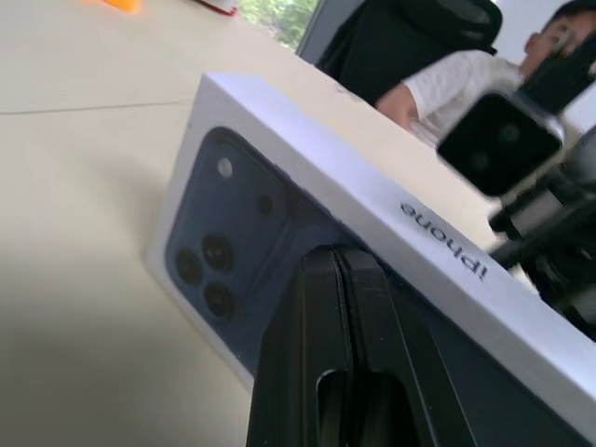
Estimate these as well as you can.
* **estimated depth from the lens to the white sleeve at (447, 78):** 959 millimetres
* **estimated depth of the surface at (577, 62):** 141 millimetres
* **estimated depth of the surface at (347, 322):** 67 millimetres
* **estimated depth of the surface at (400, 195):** 113 millimetres
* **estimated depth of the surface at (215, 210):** 125 millimetres
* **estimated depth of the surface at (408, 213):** 105 millimetres
